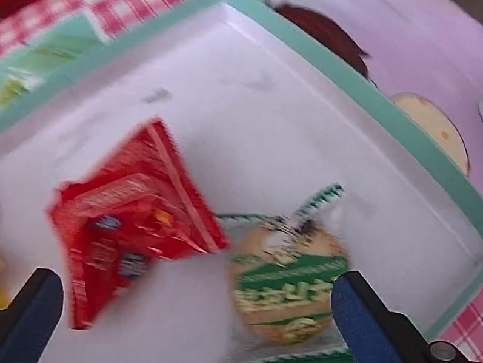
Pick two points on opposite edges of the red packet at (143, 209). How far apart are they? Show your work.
Actual size: about 6.0 cm
Endpoints: (64, 256), (192, 181)
Apparent size = sqrt((192 - 64)^2 + (256 - 181)^2) = 148 px
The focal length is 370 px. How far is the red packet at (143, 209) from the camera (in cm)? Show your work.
Distance = focal length * actual size / apparent size = 370 * 6.0 / 148 = 15.0 cm
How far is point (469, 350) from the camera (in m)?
0.122
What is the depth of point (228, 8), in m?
0.244
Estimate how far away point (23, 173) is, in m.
0.223
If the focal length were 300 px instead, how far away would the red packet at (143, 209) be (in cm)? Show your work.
Distance = focal length * actual size / apparent size = 300 * 6.0 / 148 = 12.2 cm
